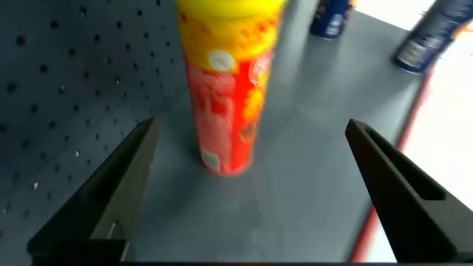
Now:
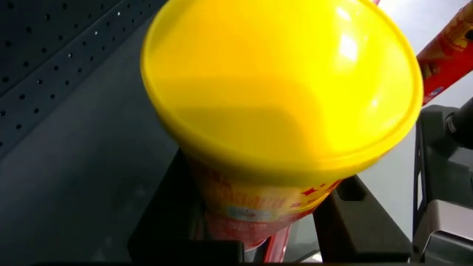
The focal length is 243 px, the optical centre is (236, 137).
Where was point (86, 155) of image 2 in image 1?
[170, 172]
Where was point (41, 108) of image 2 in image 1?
[139, 119]
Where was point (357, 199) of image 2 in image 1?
on the gripper
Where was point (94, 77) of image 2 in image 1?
[186, 94]
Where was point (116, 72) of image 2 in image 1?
hidden
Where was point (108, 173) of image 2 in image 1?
[187, 194]
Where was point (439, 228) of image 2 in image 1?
out of view
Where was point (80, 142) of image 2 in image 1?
[167, 158]
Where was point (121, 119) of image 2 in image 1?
hidden
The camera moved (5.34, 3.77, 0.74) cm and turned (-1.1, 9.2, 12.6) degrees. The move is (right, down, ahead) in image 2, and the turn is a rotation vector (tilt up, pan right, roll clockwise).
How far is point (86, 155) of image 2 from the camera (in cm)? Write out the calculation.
Match in image 1: (170, 172)
Lens distortion: small
Corrected for the turn = (170, 172) rotated by (1.1, -9.2, -12.6) degrees = (136, 188)
Parallax in x = 136 - 86 = 50 px
Pixels from centre = 136 - 236 = -100 px
Depth = (focal length × move right - pixels from centre × move ahead) / parallax = (243 × 5.34 - (-100) × 0.74) / 50 = (1297.62 - (-74)) / 50 = 1371.62 / 50 = 27.4 cm
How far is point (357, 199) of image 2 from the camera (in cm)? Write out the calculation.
Match in image 1: it moves with the camera, so can't triangulate
Estimated depth ≈ 8.2 cm
